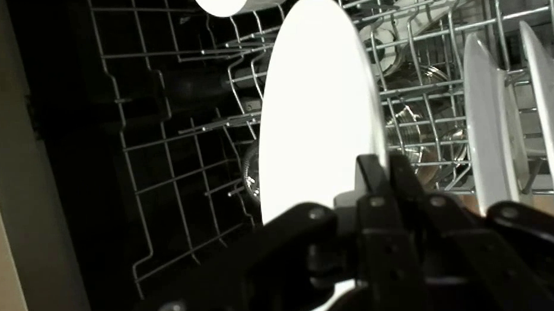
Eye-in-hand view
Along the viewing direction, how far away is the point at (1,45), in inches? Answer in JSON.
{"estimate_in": 14.7}
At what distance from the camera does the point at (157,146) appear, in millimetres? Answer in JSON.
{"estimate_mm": 582}
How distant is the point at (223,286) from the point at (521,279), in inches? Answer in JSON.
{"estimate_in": 2.4}
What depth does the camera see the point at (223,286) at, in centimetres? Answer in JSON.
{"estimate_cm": 9.5}
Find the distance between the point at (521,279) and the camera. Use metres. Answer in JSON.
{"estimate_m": 0.085}
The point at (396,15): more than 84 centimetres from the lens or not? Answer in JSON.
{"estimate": false}
